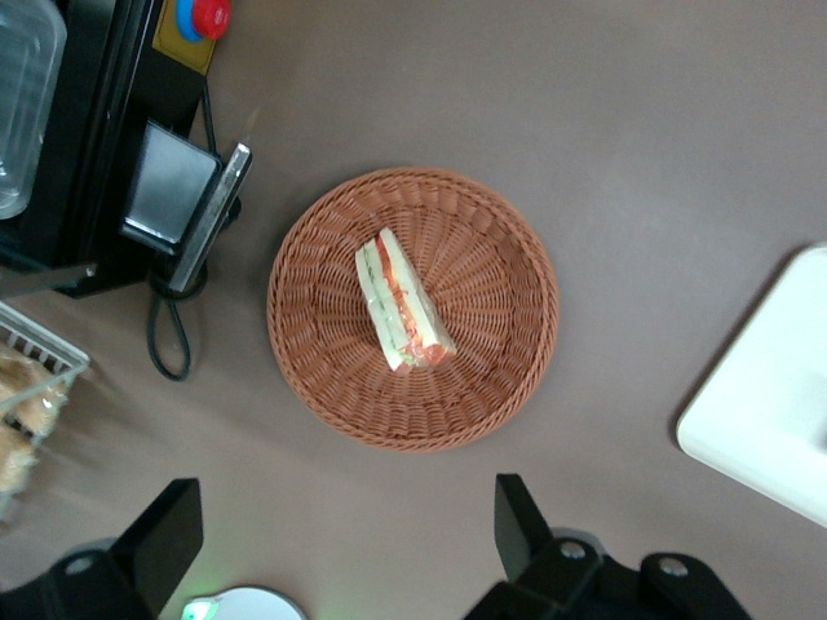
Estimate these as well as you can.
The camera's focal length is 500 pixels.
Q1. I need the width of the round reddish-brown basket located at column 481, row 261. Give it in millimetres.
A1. Looks like 289 millimetres.

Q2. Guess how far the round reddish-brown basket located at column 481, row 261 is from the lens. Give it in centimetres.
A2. Maybe 52.4 centimetres.

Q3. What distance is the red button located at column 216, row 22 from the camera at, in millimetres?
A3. 438 millimetres, roughly.

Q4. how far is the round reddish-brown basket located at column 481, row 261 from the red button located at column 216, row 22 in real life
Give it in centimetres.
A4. I get 32.8 centimetres.

